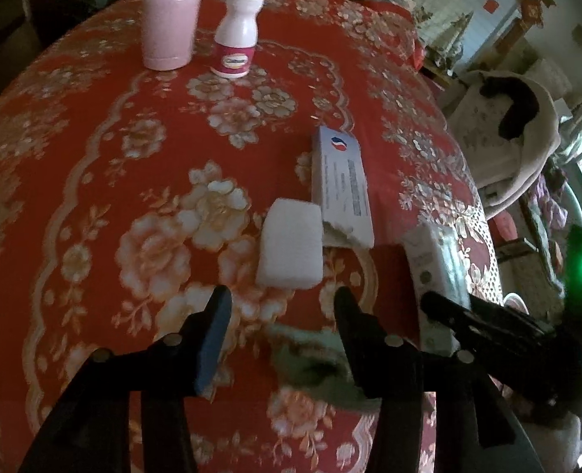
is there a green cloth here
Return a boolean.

True

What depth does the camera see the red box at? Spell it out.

Not visible.

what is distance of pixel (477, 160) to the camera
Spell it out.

Twenty-seven inches.

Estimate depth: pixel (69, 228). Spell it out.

Six inches.

